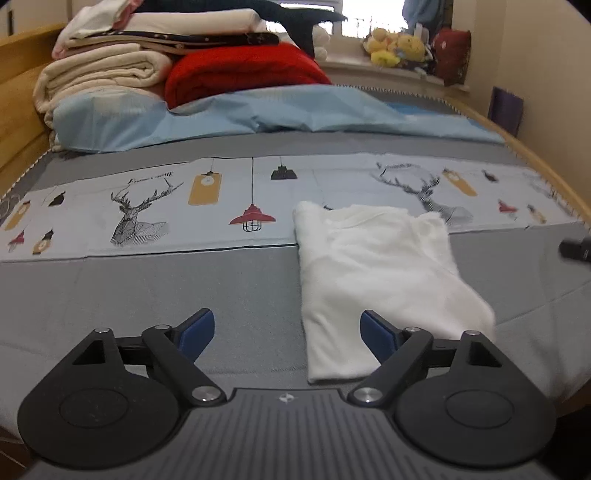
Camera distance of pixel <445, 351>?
8.3 cm
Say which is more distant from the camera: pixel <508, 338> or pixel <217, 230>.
Pixel <217, 230>
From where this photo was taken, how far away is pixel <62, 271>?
37.6 cm
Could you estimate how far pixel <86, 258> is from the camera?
40.1 cm
